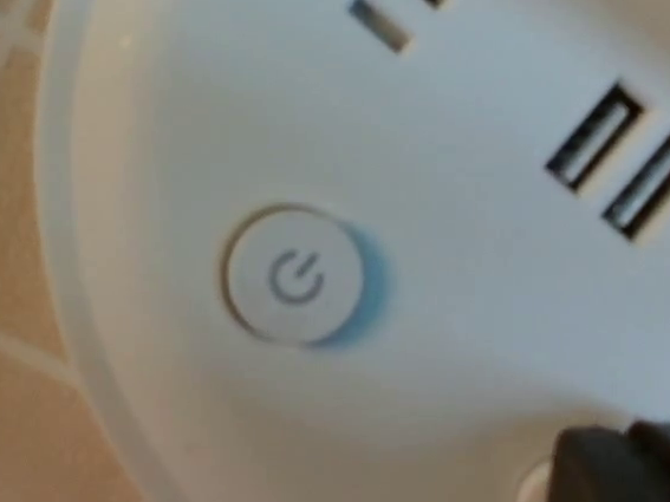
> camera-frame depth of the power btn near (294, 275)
About 11.5 cm.
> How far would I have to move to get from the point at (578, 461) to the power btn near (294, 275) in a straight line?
About 3.4 cm.
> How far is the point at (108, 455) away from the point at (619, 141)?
About 7.9 cm.
